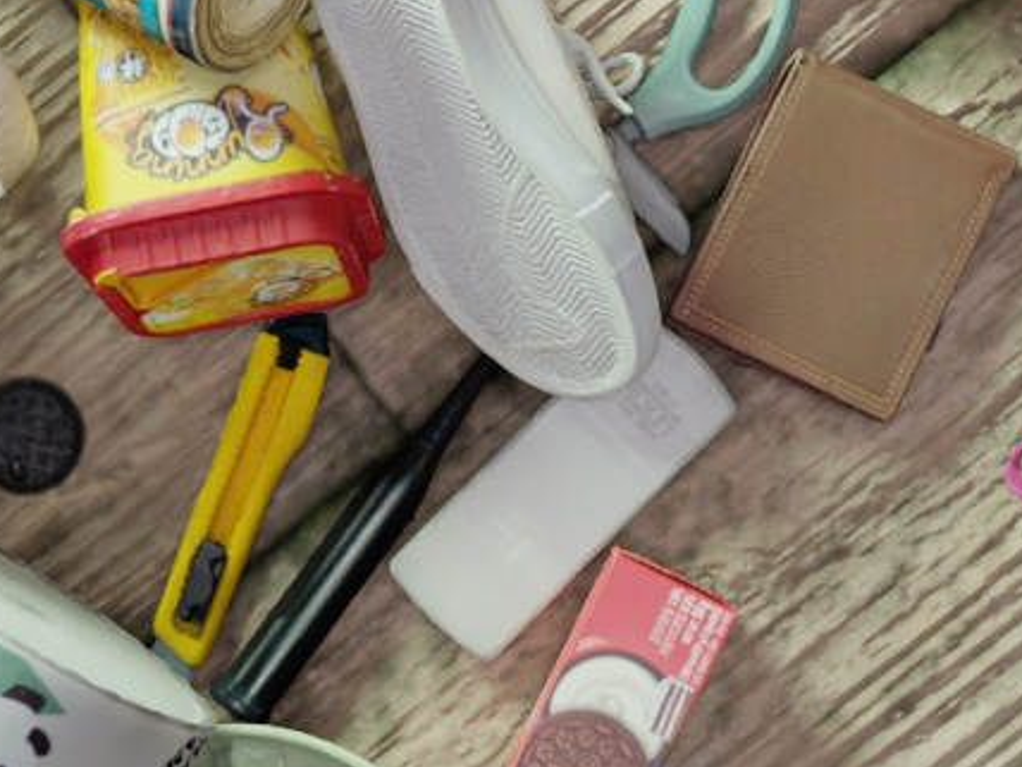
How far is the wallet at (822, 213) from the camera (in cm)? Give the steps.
Opposite edges: (907, 98), (773, 371)
True size across the view ≈ 12.0 cm
Size in the image = √((907 - 773)² + (371 - 98)²) = 304 px
Focal length ≈ 2190 px
Depth = focal length · true size / size in the image = 2190 · 12.0 / 304 = 86.4 cm
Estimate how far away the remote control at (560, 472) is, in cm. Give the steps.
Opposite edges: (430, 620), (697, 352)
True size across the view ≈ 15.2 cm
Size in the image = √((697 - 430)² + (620 - 352)²) = 378 px
Depth = focal length · true size / size in the image = 2190 · 15.2 / 378 = 88.1 cm
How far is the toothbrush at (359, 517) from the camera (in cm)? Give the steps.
Opposite edges: (490, 360), (228, 718)
True size across the view ≈ 17.8 cm
Size in the image = √((490 - 228)² + (718 - 360)²) = 444 px
Depth = focal length · true size / size in the image = 2190 · 17.8 / 444 = 87.8 cm
